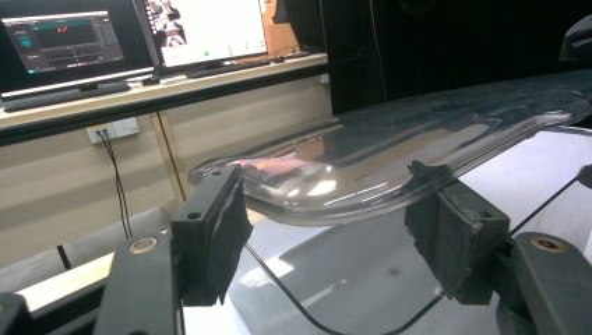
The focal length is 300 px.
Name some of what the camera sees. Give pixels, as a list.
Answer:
- clear lid (391, 150)

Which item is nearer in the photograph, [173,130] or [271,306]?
[271,306]

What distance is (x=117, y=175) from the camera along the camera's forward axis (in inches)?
47.35

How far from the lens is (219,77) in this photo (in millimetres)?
1397

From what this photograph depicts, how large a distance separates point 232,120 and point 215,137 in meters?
0.116

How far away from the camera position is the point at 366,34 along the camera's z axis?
4.352 ft

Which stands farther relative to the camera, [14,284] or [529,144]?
[14,284]

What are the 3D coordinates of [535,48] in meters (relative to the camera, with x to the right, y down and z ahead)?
(0.814, -0.408, 1.025)

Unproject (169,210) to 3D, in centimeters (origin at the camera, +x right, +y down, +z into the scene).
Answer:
(-58.5, 19.5, 139.4)

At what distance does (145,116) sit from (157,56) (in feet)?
1.415

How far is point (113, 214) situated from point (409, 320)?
133.2 centimetres

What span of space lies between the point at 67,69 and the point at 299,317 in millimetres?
1595

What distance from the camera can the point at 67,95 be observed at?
1307 mm

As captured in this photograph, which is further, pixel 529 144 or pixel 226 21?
pixel 226 21

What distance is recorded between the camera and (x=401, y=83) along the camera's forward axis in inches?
56.94

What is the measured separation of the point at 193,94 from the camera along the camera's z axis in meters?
0.972

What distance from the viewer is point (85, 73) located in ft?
4.459

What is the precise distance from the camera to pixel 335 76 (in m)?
1.330
